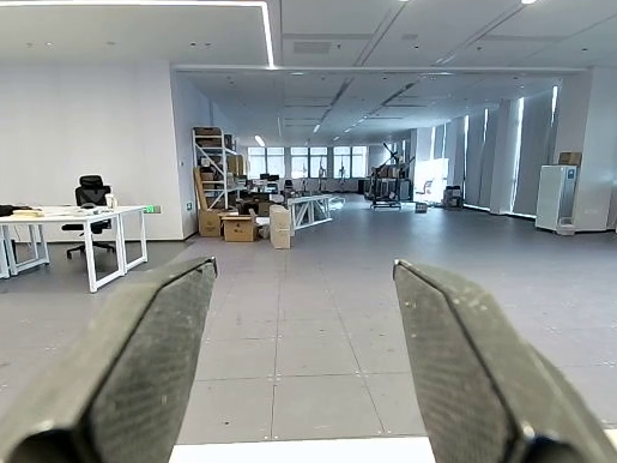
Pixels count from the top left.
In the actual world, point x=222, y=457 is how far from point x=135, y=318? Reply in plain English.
The vector from point x=222, y=457 to point x=135, y=318 has a length of 50.1 cm.
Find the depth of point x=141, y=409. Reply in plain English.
The distance from the camera to point x=141, y=409 is 6.2 cm.
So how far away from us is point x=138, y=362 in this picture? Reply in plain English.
Relative to the camera, point x=138, y=362 sits at a depth of 6.1 cm.
